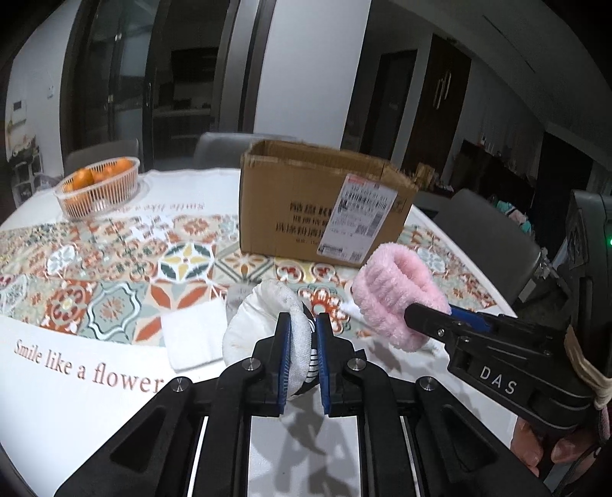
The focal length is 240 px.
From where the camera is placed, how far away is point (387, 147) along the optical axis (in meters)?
2.72

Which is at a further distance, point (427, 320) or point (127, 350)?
point (127, 350)

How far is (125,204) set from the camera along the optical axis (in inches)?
16.72

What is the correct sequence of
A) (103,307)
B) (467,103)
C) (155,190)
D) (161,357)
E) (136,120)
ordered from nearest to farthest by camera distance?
1. (161,357)
2. (103,307)
3. (155,190)
4. (467,103)
5. (136,120)

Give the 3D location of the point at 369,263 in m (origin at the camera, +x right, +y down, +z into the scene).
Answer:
(0.053, 0.002, 0.184)

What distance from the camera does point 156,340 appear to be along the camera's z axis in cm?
21.2

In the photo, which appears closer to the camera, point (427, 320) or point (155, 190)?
point (427, 320)

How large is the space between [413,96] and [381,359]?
2.92 m

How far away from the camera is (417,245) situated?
47.4cm

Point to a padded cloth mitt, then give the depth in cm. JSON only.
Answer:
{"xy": [268, 317], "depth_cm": 13.5}

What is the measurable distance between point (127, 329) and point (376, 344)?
298 millimetres

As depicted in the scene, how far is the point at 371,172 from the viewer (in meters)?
0.41

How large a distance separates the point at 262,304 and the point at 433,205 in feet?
8.98

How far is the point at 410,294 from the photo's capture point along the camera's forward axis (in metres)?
0.16

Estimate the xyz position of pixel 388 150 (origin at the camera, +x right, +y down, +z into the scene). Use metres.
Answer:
(1.113, -1.442, 2.700)

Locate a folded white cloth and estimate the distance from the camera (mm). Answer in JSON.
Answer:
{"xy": [195, 337], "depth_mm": 227}

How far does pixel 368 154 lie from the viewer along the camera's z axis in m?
3.24

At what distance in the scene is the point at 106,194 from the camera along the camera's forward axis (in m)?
0.37

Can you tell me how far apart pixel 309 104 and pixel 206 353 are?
4.893ft
